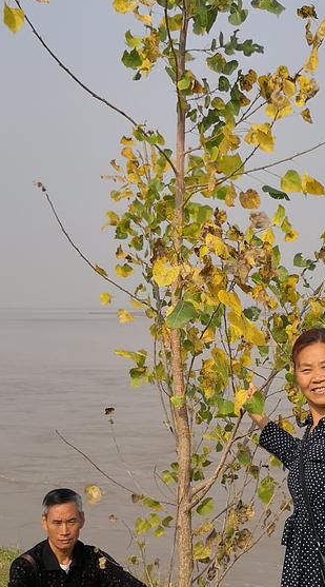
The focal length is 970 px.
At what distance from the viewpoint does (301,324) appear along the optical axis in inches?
148

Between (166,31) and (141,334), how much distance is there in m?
36.5

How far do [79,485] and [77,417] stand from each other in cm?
443

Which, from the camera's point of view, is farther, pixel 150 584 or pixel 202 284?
pixel 150 584

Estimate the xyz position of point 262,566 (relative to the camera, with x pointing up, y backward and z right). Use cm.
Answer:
(-212, -769, 78)

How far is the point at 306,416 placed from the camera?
12.6 feet

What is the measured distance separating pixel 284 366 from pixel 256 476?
0.45 m

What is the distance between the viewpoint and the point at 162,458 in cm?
1108

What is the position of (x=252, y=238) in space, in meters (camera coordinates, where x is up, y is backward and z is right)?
(0.19, -3.30, 0.31)

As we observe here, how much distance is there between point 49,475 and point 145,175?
751 cm

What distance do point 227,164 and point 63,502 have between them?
1862 millimetres

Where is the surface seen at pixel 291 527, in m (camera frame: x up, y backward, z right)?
(-0.80, -3.37, 0.45)

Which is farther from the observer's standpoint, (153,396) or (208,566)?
(153,396)

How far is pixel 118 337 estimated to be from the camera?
38.4 meters

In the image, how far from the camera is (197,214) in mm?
3324

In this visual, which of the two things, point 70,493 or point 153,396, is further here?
point 153,396

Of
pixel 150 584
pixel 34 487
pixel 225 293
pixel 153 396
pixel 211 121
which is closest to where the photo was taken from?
pixel 225 293

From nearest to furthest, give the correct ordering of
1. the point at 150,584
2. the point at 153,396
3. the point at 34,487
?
the point at 150,584 < the point at 34,487 < the point at 153,396

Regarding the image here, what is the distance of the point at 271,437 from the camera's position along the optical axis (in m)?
3.55

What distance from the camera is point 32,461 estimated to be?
37.9 feet

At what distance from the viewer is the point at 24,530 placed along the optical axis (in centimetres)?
860

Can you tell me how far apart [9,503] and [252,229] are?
698 centimetres

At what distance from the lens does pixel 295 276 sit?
363 cm
